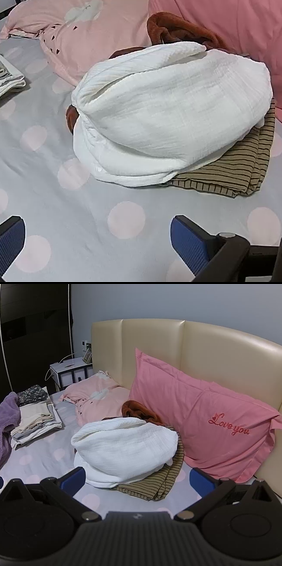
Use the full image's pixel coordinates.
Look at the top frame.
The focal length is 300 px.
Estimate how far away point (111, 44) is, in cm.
73.4
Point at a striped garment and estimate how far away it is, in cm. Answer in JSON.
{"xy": [234, 169], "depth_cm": 47.3}
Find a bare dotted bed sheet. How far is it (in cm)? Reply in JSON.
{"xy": [34, 179], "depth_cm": 59.4}
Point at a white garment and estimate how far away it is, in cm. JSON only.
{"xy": [172, 115], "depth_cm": 44.9}
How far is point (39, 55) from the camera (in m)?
0.88
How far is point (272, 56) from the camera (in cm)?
52.0
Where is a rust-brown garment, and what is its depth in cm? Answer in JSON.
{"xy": [178, 31], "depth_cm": 62.9}
